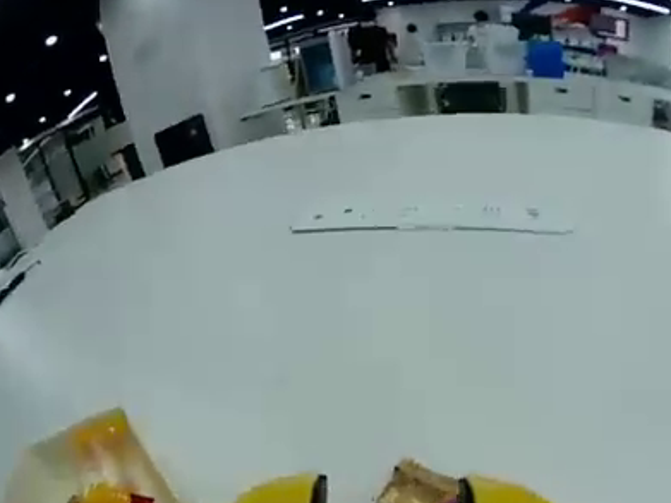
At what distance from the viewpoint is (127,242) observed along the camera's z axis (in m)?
0.59

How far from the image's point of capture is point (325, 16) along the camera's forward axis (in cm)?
465.4

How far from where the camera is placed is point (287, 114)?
11.160 ft

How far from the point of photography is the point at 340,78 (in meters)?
2.08

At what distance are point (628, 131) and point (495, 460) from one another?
0.80m

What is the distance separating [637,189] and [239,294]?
47.4 cm

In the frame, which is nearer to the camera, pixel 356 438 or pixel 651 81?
pixel 356 438

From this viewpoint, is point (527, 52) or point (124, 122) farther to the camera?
point (124, 122)

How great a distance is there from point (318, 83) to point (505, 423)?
248.5 cm

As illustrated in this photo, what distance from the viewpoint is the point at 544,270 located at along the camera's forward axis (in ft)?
0.80

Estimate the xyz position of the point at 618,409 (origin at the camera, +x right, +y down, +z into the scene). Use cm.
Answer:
(14.6, 7.7, 13.1)

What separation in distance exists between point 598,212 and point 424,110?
258.9cm

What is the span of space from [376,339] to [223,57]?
3.11 meters

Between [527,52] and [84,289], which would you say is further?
[527,52]

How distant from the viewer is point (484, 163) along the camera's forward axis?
0.47 metres

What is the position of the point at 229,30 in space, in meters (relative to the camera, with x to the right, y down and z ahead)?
(-0.980, -1.946, 2.616)

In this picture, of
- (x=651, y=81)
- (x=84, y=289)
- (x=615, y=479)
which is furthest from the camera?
(x=651, y=81)

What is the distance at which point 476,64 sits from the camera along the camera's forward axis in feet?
6.27

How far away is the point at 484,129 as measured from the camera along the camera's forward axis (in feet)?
2.12

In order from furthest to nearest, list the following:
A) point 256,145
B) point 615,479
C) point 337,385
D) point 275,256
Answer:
point 256,145 > point 275,256 > point 337,385 > point 615,479

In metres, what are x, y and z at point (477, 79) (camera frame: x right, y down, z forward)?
(0.766, -1.041, 1.826)

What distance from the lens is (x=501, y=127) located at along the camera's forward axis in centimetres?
64.5

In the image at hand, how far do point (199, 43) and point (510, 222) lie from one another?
2.92m
